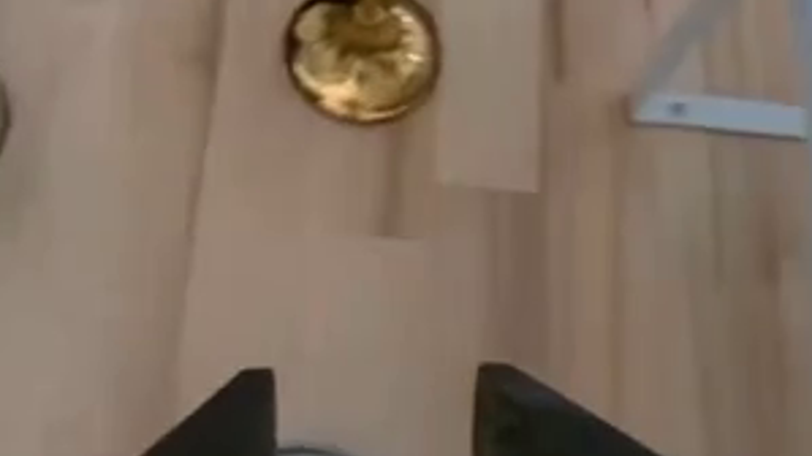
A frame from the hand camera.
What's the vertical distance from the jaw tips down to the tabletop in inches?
8.6 in.
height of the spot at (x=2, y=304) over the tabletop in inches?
0.0 in.
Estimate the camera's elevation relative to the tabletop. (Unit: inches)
12.9 in.
